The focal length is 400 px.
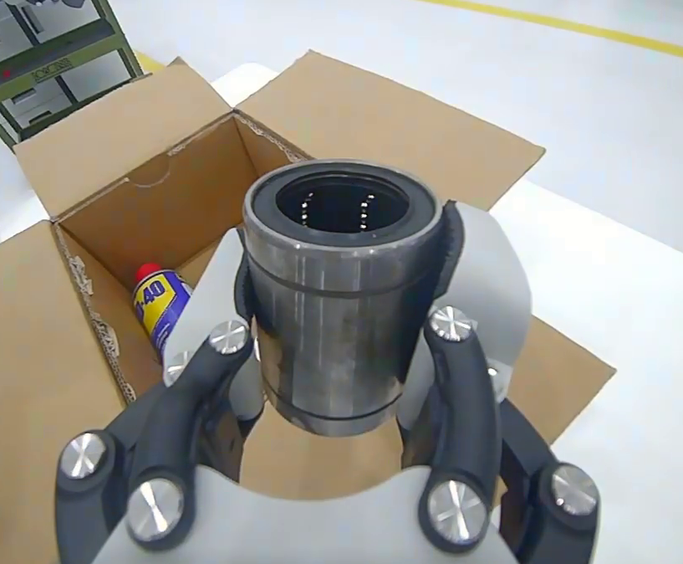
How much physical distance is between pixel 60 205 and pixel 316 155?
0.27 metres

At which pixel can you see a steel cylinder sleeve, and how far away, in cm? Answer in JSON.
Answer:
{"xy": [339, 305], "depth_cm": 9.4}

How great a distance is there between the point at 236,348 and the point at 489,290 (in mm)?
56

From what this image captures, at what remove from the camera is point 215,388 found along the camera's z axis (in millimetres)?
81

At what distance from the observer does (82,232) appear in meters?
0.41

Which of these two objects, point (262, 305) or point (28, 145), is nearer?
point (262, 305)

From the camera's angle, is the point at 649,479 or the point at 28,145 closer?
the point at 649,479

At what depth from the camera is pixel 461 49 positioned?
1.95 metres

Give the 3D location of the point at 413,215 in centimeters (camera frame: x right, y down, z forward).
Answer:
(1.7, -1.6, 9.9)

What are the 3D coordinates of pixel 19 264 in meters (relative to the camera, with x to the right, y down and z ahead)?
(-0.297, -0.014, 0.344)

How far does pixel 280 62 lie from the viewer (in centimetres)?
211.9

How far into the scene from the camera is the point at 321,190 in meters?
0.12

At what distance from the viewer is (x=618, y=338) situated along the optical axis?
39.6 cm

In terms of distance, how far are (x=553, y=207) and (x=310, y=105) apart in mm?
321

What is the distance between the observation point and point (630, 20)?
1866 mm

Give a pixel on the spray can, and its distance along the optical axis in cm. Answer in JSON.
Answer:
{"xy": [160, 305], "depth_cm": 41.5}

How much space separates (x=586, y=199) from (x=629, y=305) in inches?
42.56

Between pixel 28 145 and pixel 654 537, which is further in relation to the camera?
pixel 28 145

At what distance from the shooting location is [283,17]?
2440 millimetres
